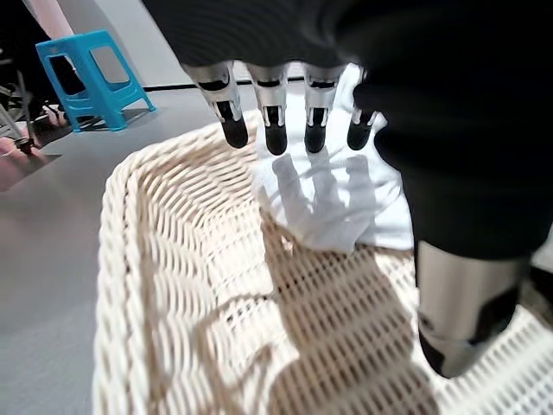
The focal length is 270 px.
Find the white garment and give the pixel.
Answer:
[337,199]

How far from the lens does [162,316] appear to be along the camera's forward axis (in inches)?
6.09

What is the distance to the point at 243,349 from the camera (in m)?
0.170

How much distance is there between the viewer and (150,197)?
0.213 metres

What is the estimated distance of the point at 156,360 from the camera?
0.442 feet

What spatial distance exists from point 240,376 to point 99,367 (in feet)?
0.239

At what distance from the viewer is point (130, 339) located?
0.132 metres

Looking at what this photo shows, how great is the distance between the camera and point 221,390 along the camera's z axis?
0.150m

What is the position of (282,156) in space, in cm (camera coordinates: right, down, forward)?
(0.0, -5.3, 21.7)

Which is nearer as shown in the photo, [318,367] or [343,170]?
[318,367]

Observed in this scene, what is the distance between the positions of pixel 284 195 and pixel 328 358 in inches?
4.63

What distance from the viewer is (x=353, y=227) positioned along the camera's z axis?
0.212 m

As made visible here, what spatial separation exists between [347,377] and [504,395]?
0.256ft

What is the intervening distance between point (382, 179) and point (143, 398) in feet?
0.674

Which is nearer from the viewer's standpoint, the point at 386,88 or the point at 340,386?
the point at 386,88

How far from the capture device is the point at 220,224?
0.798 feet

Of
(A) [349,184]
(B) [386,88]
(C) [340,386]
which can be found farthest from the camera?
(A) [349,184]

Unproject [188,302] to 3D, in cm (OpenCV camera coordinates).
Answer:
(-6.2, 5.2, 17.8)
